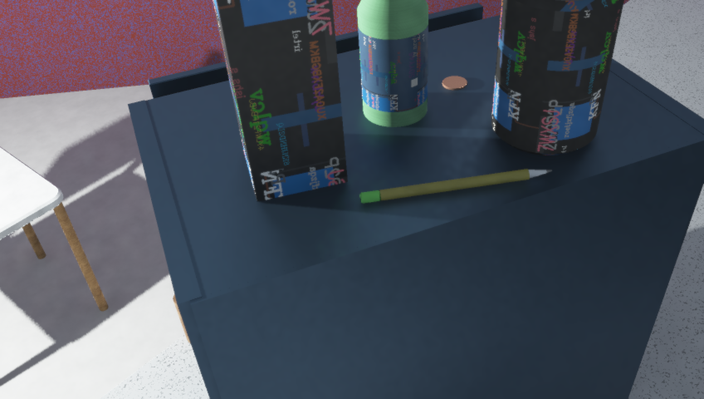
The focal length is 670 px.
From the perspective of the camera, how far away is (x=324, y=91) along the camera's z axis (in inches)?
18.29

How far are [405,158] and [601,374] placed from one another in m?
0.357

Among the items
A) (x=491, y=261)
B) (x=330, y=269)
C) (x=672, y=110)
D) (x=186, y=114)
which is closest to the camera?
(x=330, y=269)

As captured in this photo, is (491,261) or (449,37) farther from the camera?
(449,37)

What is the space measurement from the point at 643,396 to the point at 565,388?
0.728 feet

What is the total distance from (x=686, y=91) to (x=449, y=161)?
3.540ft

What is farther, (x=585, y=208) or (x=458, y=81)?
(x=458, y=81)

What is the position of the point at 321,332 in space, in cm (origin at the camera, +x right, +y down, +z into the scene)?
(-2.3, 10.0, 49.8)

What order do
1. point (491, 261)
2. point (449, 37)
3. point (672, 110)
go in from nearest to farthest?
point (491, 261) < point (672, 110) < point (449, 37)

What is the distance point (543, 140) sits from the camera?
20.28 inches

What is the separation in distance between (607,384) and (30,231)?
2000 millimetres

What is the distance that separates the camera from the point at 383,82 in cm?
54.9

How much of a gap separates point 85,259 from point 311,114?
1.676 meters

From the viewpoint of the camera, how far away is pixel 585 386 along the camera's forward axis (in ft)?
2.340

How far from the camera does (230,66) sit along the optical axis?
1.425 ft

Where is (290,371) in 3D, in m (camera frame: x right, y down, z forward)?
(-0.047, 0.132, 0.512)

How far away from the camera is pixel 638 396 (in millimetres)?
855

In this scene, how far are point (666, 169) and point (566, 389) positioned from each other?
27.9 centimetres

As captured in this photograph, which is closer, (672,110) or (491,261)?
(491,261)

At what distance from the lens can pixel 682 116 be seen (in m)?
0.559

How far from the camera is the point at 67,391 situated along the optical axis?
186.3 cm

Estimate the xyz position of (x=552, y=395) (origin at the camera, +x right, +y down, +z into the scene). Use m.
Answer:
(0.210, 0.204, 0.697)

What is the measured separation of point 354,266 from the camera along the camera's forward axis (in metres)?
0.469
